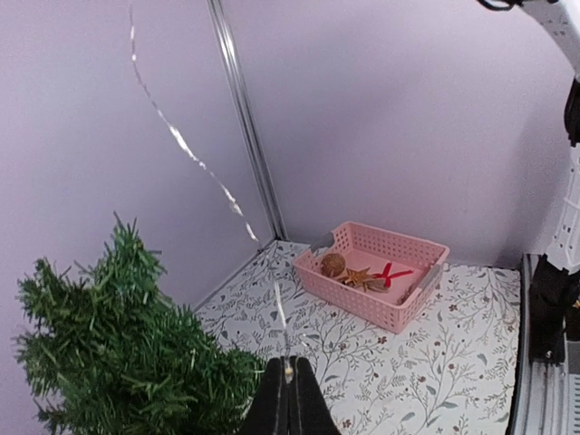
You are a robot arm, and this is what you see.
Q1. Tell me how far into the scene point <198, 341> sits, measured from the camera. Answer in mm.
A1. 236 mm from the camera.

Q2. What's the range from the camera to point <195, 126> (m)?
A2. It's roughly 0.734 m from the lens.

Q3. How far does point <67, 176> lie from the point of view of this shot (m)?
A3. That's 0.490 m.

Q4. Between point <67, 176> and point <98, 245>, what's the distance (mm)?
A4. Close to 154 mm.

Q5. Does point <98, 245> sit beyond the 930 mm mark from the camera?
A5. No

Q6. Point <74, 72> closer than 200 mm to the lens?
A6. No

